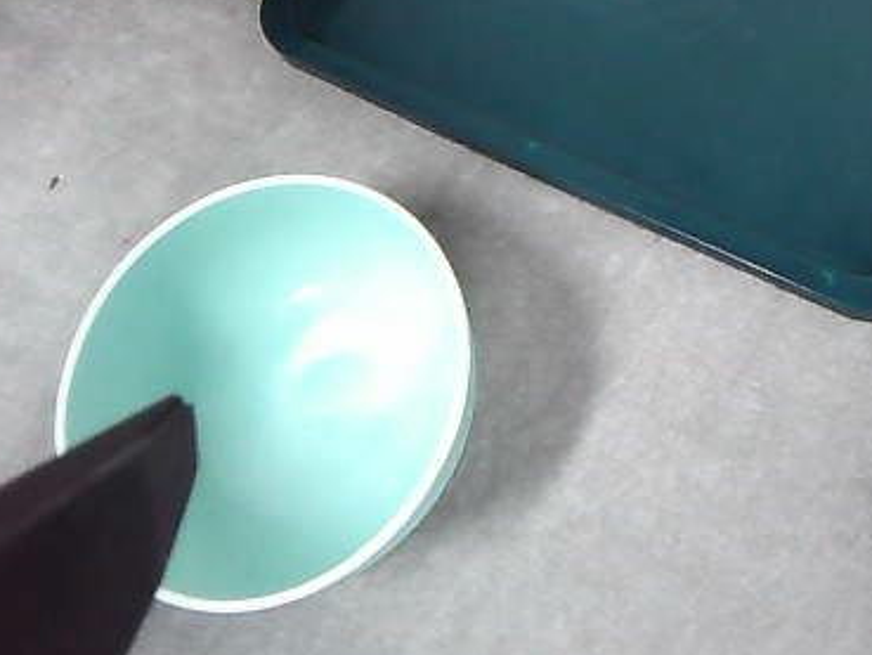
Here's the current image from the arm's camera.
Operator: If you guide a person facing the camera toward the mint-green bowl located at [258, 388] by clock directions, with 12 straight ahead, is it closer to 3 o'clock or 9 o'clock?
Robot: 3 o'clock.
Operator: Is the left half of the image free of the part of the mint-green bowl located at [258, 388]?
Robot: No.
